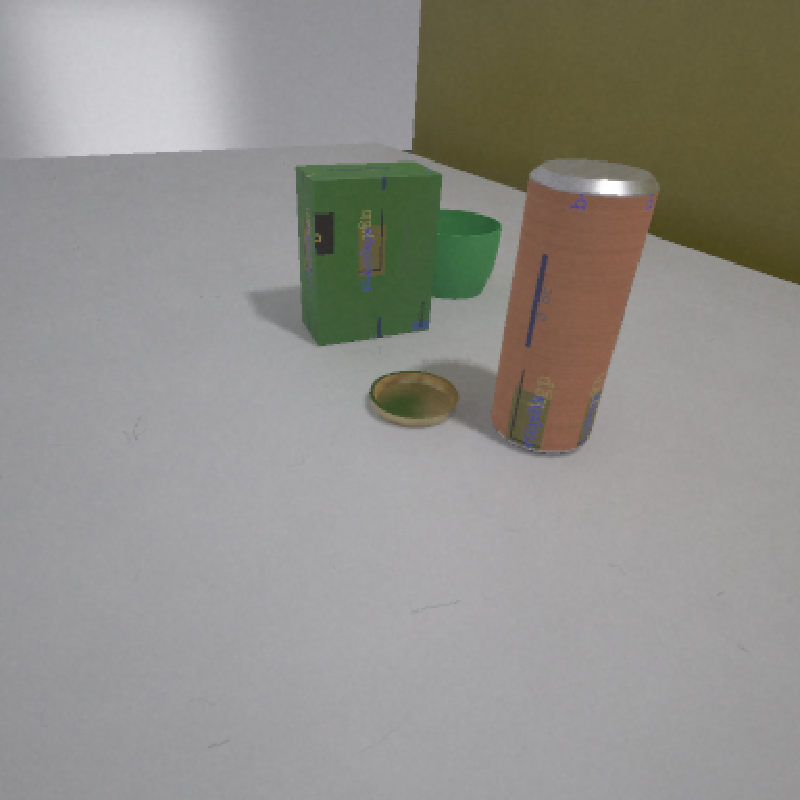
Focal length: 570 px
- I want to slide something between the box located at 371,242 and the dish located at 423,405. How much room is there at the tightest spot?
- About 60 millimeters.
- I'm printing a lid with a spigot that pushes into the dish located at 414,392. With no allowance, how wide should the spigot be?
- About 46 millimeters.
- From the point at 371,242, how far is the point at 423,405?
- About 112 millimeters.
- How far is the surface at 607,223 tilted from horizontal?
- About 90°.
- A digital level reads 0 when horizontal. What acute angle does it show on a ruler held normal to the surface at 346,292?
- About 0°.
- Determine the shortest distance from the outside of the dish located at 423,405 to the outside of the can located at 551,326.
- About 18 millimeters.
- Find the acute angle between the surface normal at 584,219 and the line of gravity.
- About 90°.
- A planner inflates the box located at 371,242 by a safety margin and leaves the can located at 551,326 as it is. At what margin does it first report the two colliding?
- About 103 millimeters.
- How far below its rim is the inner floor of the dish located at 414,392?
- About 6 millimeters.
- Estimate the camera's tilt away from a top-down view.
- About 57°.
